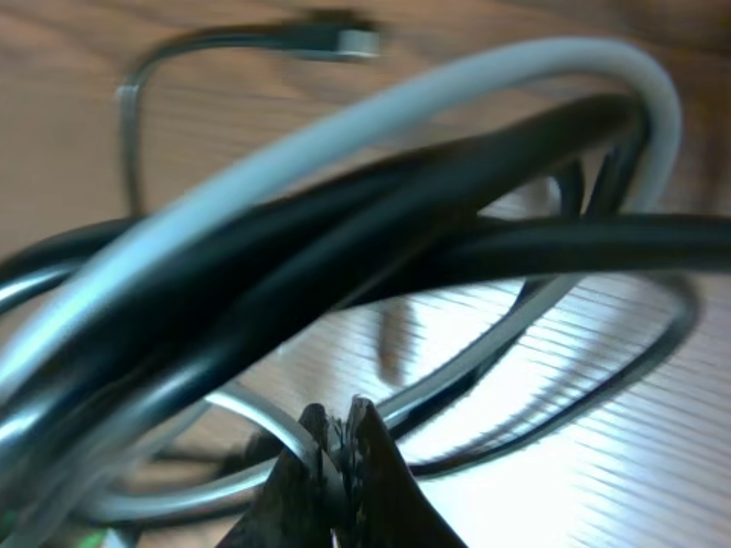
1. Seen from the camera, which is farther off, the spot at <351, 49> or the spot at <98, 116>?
the spot at <98, 116>
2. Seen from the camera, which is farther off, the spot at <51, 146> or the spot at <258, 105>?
the spot at <51, 146>
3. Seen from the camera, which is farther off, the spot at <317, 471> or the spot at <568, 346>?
the spot at <568, 346>
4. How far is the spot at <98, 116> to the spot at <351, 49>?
12.2 cm
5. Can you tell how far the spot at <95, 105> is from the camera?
19.7 cm
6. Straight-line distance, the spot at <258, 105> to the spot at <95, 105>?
8.7 cm
